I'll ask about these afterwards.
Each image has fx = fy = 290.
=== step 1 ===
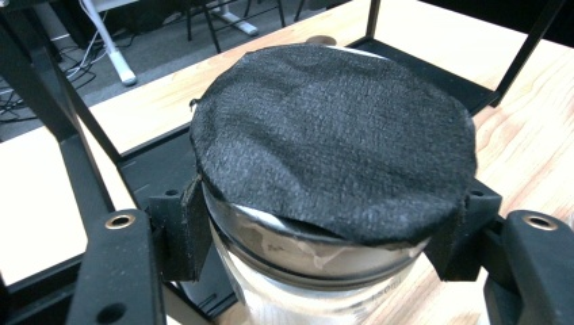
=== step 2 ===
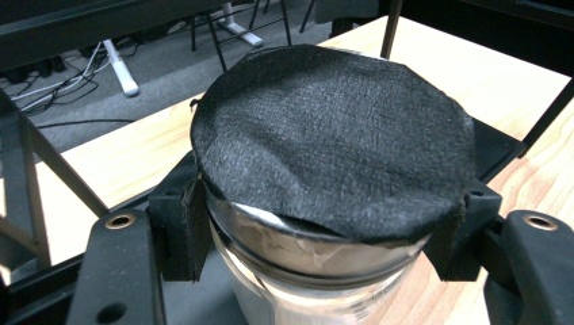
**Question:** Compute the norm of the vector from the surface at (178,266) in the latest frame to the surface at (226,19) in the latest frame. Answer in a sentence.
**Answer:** The direct distance between the surface at (178,266) in the latest frame and the surface at (226,19) in the latest frame works out to 2148 millimeters.

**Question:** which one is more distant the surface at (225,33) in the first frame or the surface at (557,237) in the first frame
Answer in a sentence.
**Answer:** Of the surface at (225,33) in the first frame and the surface at (557,237) in the first frame, the one with the larger depth is the surface at (225,33) in the first frame.

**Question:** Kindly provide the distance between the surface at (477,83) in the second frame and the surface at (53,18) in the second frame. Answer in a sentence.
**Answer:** Taking depth into account, the surface at (477,83) in the second frame and the surface at (53,18) in the second frame are 475 millimeters apart.

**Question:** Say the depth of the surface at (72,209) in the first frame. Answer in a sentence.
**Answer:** The surface at (72,209) in the first frame appears at a camera distance of 283 millimeters.

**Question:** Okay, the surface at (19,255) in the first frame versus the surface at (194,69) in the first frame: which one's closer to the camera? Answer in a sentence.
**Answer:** Weighing the surface at (19,255) in the first frame against the surface at (194,69) in the first frame for camera distance, the nearer is the surface at (19,255) in the first frame.

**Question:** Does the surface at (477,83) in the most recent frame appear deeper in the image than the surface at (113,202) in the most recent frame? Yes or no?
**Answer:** yes

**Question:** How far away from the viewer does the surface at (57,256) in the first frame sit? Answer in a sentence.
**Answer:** The surface at (57,256) in the first frame is at a depth of 251 millimeters.

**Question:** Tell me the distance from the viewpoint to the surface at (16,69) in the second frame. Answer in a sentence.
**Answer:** The estimated depth of the surface at (16,69) in the second frame from the camera is 1642 millimeters.

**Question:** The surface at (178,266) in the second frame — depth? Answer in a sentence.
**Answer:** The distance from the camera to the surface at (178,266) in the second frame is 78 millimeters.

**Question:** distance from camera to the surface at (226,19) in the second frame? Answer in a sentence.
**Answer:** The camera sees the surface at (226,19) in the second frame at a depth of 1954 millimeters.

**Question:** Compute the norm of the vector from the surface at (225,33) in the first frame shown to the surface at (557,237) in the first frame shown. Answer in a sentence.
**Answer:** The Euclidean distance from the surface at (225,33) in the first frame shown to the surface at (557,237) in the first frame shown measures 2048 millimeters.

